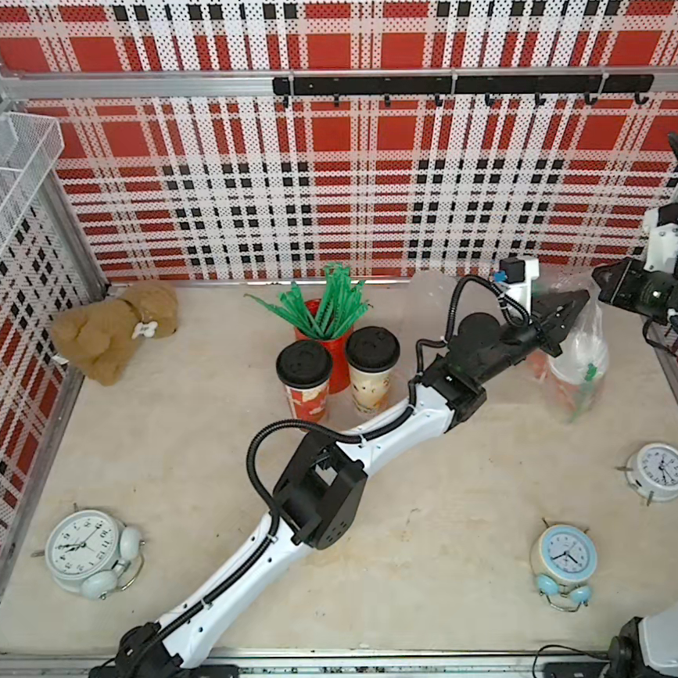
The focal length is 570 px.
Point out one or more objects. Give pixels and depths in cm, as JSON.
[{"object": "black hook rail", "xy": [374, 84], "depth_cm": 89.9}, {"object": "green straws bundle", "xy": [343, 300], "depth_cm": 97.4}, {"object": "brown teddy bear", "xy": [101, 338], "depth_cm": 99.3}]
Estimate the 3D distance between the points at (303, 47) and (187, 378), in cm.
61.1
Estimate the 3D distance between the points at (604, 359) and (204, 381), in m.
0.697
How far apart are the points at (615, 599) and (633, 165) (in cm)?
74.9
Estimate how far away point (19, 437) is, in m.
0.988
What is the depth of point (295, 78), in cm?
88.9
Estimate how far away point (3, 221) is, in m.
0.747
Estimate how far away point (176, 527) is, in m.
0.904
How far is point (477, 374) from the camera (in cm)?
78.3
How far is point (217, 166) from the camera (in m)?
1.057
